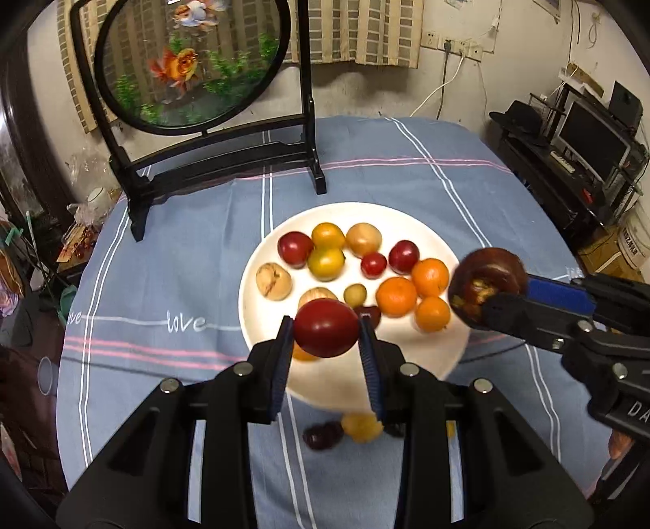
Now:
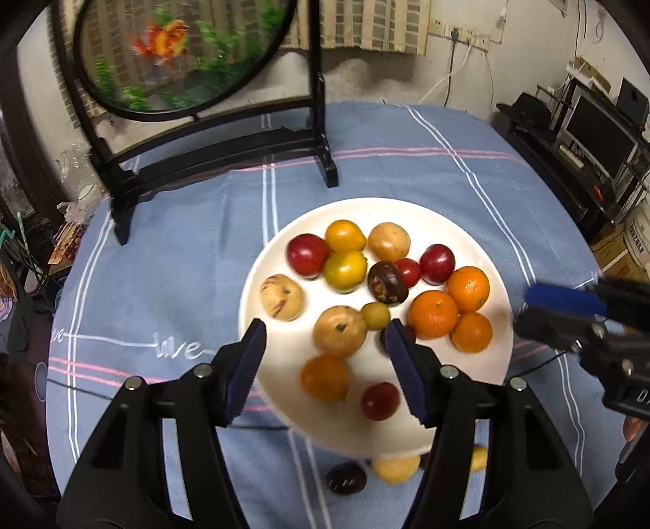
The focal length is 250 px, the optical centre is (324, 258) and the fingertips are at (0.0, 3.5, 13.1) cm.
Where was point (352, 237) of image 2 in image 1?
[334, 236]
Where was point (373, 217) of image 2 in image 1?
[352, 219]
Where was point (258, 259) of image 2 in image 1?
[256, 251]
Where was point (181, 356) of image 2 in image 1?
[189, 329]
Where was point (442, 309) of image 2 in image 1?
[403, 291]
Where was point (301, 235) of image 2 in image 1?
[290, 232]
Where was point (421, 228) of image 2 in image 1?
[394, 228]
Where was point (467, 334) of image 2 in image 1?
[426, 313]
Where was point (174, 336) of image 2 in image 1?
[183, 313]
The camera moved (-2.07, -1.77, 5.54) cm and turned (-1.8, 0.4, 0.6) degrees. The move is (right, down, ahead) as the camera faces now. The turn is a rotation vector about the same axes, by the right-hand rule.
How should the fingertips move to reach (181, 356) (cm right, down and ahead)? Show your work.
Match in image 1: (189, 329)
Lens distortion: too large to triangulate
Depth by eye: about 19.7 cm
Right of the camera: about -13.7 cm
Down from the camera: about 9.4 cm
Offset = (right, down, depth) - fingertips = (-13.7, 9.4, 19.7) - (0.0, 3.5, 13.1) = (-13.7, 5.9, 6.6) cm
Would the fingertips close on that exact spot? no
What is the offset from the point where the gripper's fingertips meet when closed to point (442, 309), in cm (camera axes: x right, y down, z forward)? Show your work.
Match in image 1: (403, 291)
Lens distortion: too large to triangulate
Depth by eye: about 19.1 cm
Right of the camera: about 9.9 cm
Down from the camera: about 4.3 cm
Offset = (right, down, depth) - fingertips = (9.9, 4.3, 19.1) - (0.0, 3.5, 13.1) = (9.9, 0.8, 6.0) cm
Would the fingertips close on that exact spot? no
